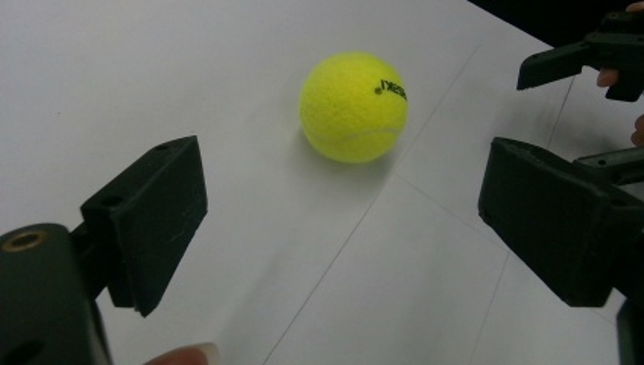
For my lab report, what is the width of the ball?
Roughly 0.062 m
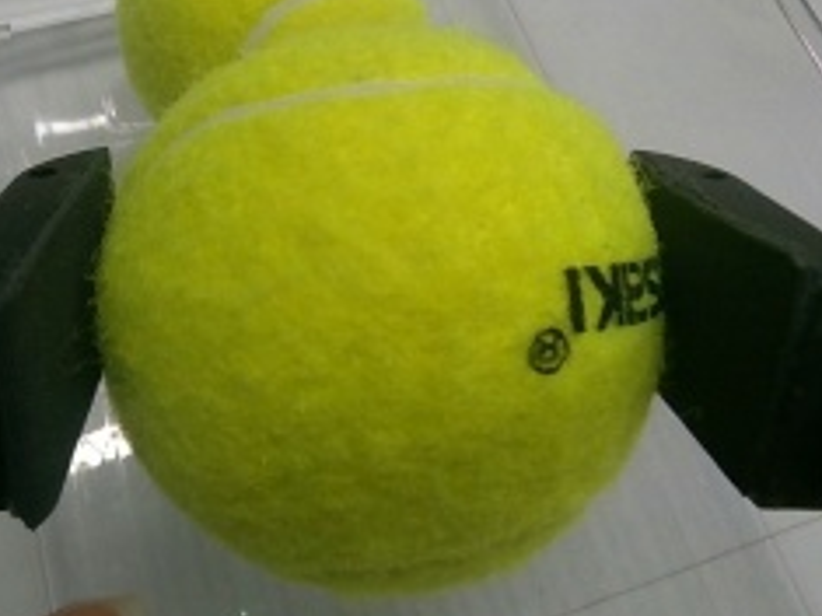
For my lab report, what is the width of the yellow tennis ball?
Roughly 0.064 m
